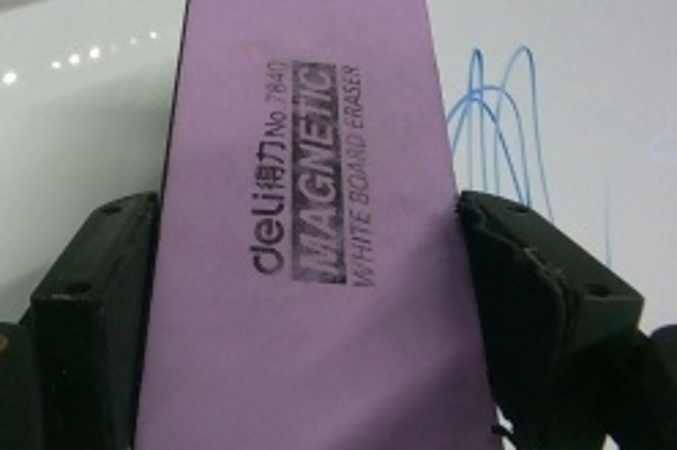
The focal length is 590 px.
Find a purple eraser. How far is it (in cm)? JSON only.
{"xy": [318, 413], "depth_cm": 7.8}
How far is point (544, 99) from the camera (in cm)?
21.5
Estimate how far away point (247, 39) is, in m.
0.103
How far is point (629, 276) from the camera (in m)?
0.178
